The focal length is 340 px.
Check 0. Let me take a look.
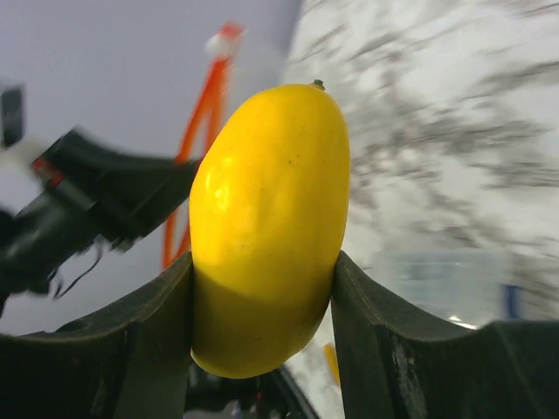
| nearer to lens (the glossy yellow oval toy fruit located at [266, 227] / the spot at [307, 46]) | glossy yellow oval toy fruit located at [266, 227] |
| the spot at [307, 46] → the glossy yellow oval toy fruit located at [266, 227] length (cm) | 61.8 |
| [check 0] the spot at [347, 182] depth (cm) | 12.1 |
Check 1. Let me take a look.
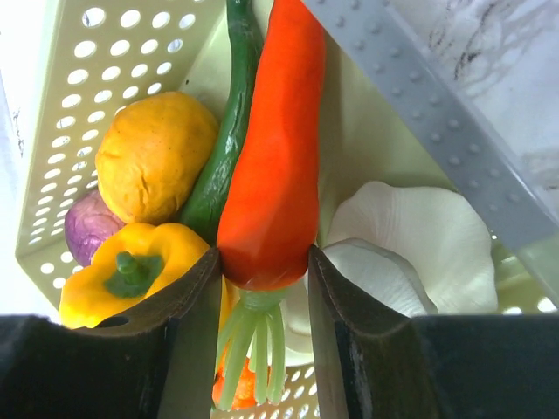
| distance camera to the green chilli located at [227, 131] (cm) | 16.0 |
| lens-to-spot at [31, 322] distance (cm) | 3.8 |
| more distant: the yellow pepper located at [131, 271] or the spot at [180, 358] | yellow pepper located at [131, 271] |
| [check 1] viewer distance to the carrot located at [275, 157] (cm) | 13.5 |
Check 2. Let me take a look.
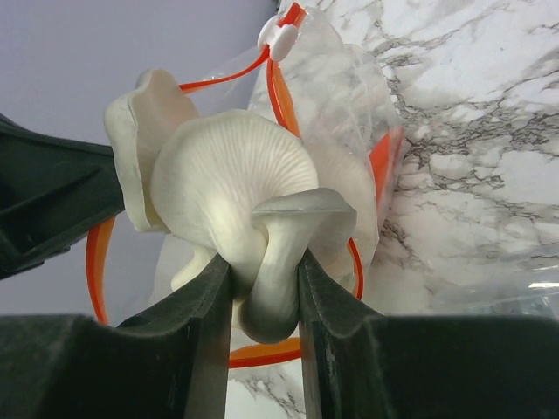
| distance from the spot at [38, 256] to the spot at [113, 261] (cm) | 43.1 |
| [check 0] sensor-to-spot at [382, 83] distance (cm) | 45.6 |
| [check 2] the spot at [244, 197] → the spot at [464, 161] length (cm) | 24.2 |
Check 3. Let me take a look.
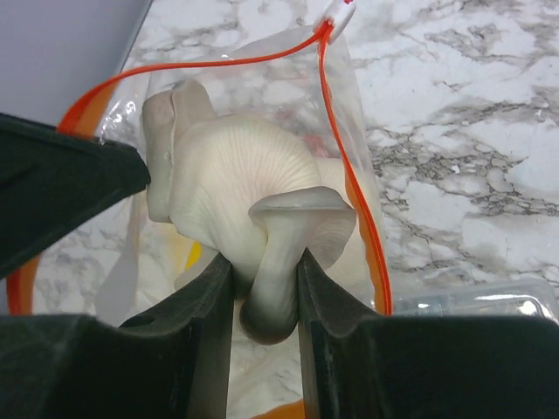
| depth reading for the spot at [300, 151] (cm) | 13.3 |
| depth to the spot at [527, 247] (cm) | 28.4 |
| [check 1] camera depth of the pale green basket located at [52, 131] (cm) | 16.0 |
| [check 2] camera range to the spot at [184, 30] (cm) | 58.0 |
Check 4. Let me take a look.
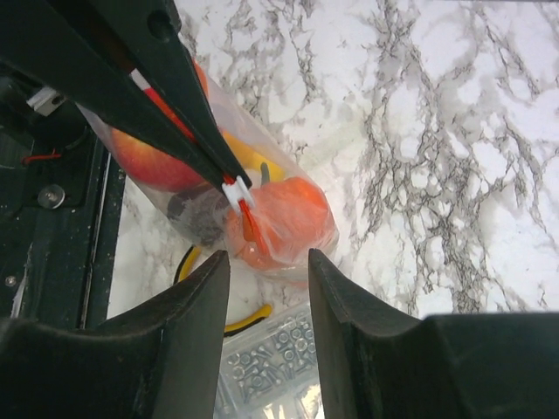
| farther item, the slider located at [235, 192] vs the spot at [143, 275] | spot at [143, 275] |
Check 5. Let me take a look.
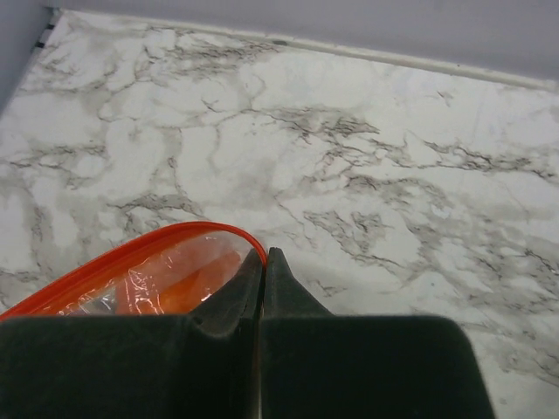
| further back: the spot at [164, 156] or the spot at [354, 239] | spot at [164, 156] |
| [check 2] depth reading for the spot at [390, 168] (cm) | 32.8 |
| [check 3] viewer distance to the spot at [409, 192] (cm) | 32.5 |
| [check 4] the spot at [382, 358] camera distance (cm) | 4.7 |
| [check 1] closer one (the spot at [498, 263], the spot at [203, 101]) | spot at [498, 263] |
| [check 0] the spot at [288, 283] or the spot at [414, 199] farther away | spot at [414, 199] |
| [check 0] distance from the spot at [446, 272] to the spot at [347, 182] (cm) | 26.3 |
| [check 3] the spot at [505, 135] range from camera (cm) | 31.0 |
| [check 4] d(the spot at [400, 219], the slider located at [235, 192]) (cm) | 29.6 |
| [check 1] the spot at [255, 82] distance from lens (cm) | 14.4 |
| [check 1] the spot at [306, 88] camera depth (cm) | 13.5 |
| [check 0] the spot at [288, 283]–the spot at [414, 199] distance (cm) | 31.7 |
